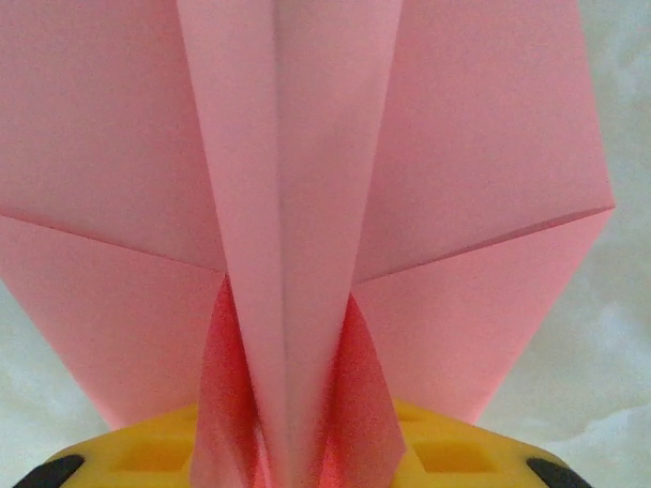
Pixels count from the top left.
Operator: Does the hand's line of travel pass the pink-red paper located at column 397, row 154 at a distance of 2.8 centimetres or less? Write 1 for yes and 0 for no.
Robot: 0
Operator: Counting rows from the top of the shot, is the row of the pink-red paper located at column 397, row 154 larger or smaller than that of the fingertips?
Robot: smaller
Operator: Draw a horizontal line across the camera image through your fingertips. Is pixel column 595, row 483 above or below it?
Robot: below
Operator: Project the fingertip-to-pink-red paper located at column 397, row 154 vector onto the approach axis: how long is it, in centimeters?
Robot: roughly 1.0 centimetres
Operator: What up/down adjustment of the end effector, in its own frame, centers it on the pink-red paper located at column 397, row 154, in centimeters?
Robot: 5.5 centimetres up
